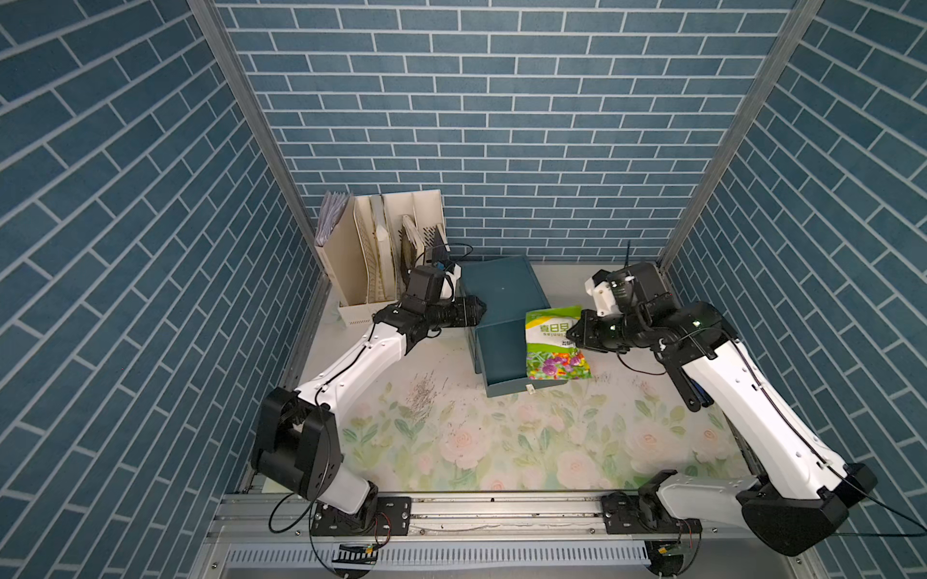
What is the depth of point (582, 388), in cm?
95.1
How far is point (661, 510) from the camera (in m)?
0.654
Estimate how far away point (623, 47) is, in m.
0.775
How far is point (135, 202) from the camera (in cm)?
57.5
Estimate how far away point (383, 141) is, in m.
0.938
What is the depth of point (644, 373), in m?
0.568
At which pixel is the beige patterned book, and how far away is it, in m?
(413, 242), 0.986 m
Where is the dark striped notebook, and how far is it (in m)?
(431, 235), 1.175 m
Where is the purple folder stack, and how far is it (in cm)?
(333, 206), 95.1 cm
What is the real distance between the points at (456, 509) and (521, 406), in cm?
27.7
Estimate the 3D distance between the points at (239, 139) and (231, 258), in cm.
28.8
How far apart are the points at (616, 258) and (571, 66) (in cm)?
67.6
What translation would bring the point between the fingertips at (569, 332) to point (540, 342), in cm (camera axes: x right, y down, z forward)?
-5.9, 2.0, 0.3
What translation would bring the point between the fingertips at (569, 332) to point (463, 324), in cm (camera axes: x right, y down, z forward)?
-21.3, -1.3, 3.3
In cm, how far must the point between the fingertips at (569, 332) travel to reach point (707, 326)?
28.2
